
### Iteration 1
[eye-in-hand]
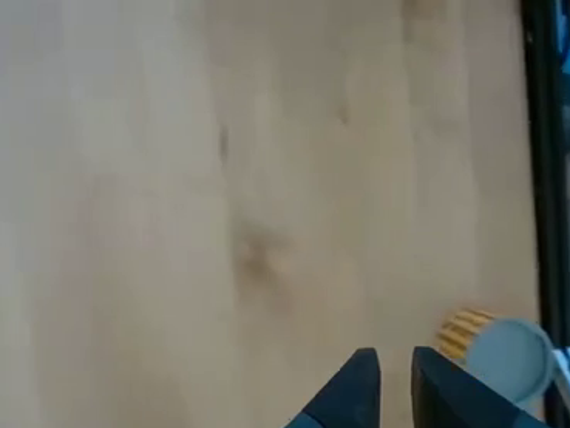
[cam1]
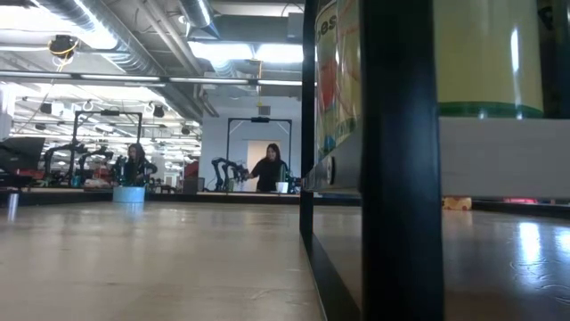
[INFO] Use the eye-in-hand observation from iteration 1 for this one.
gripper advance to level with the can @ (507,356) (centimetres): 20.6

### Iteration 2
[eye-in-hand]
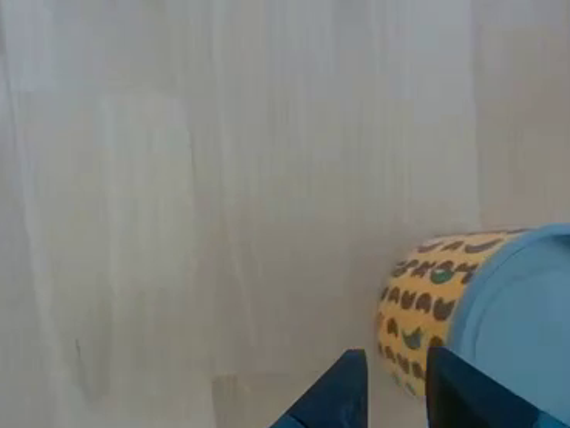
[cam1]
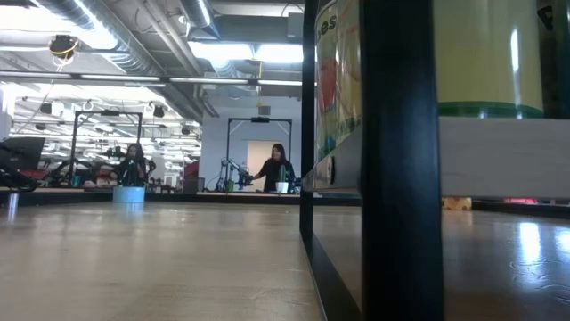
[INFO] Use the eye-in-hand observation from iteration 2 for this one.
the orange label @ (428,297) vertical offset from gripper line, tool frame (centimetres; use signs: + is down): -0.7
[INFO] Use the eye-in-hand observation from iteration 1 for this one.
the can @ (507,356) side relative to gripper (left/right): right
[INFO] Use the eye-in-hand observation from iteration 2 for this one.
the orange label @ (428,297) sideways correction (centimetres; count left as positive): -1.2
